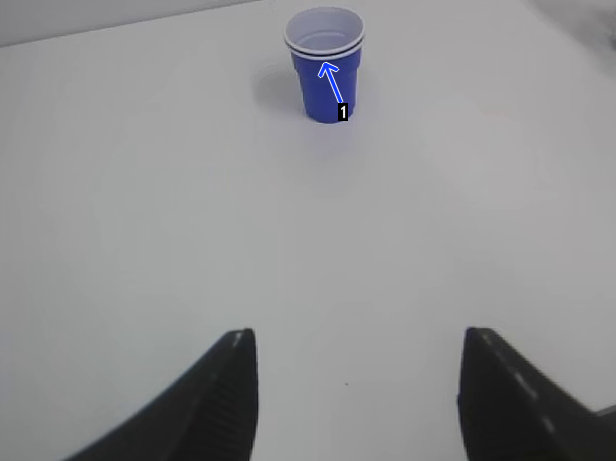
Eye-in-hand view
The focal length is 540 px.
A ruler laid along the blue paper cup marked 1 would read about 106 millimetres.
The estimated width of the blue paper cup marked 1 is 59 millimetres.
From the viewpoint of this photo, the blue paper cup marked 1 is 467 millimetres away.
